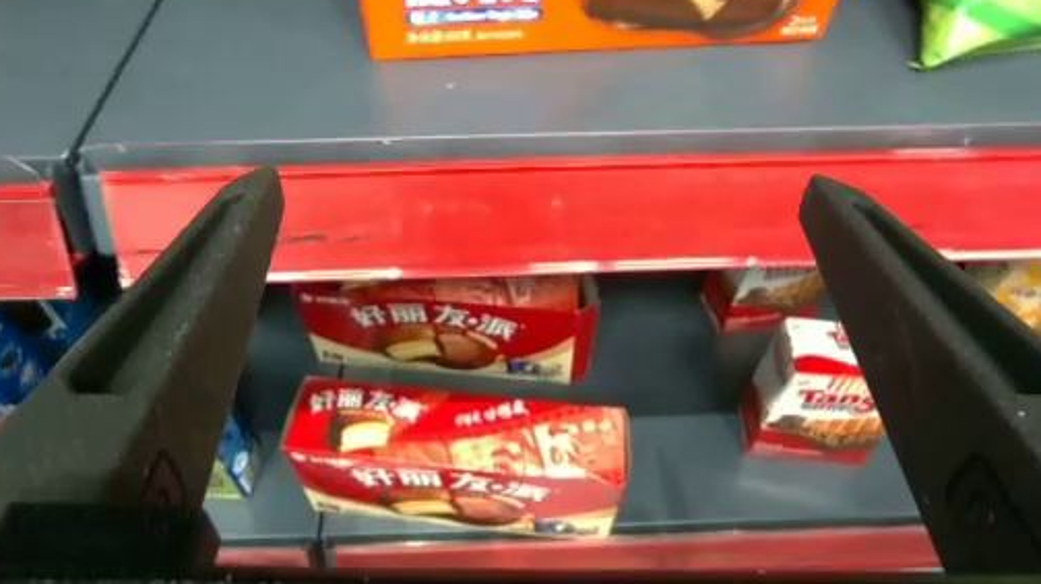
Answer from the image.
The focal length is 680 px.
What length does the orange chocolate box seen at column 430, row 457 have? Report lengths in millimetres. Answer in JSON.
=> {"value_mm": 247}
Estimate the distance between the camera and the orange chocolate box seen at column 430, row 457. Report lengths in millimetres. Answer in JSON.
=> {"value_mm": 477}
